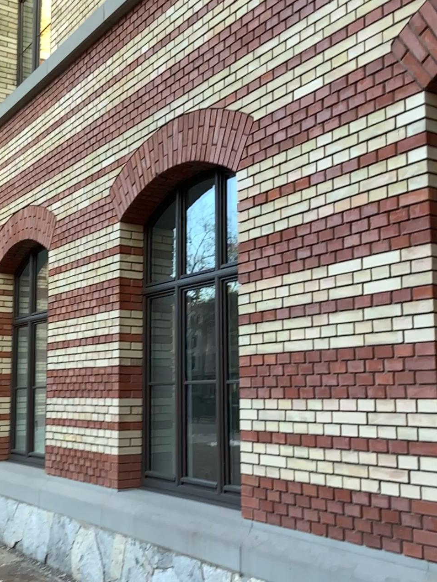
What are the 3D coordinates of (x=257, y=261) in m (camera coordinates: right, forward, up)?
(0.25, 4.77, 0.19)

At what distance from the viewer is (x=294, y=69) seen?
459 centimetres

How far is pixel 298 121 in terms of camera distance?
14.9 ft

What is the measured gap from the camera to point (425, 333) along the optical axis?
3722 mm

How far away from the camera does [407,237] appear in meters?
3.81

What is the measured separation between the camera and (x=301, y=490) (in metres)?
4.25

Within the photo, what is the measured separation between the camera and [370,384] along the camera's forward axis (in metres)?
3.90

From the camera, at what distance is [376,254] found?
155 inches

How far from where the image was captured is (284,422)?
4.41 meters

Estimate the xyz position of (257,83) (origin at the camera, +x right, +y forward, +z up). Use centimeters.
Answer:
(26, 488, 138)

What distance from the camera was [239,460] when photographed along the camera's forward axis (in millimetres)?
4756

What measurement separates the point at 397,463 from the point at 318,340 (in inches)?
33.1

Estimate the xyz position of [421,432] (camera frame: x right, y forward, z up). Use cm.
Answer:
(102, 368, -71)
